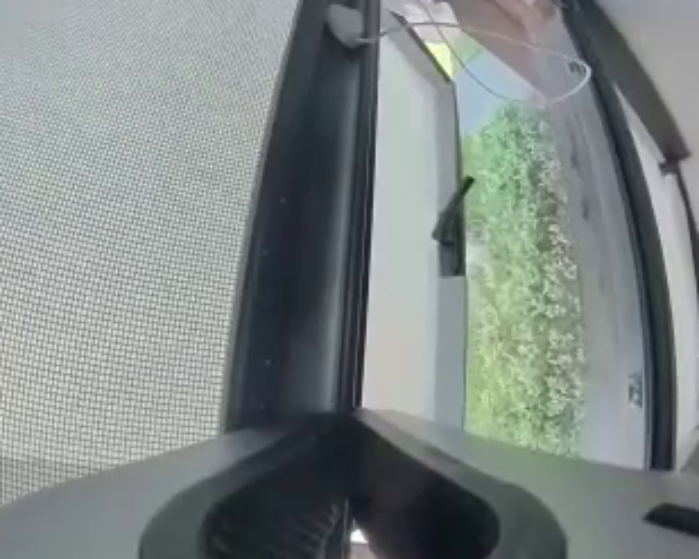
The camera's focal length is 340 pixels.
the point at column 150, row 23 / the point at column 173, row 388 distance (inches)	13
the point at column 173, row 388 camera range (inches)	10
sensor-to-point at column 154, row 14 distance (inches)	10
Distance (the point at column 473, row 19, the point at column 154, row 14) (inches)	24
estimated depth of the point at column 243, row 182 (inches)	12
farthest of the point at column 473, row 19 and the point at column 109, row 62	point at column 473, row 19
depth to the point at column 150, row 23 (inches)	10
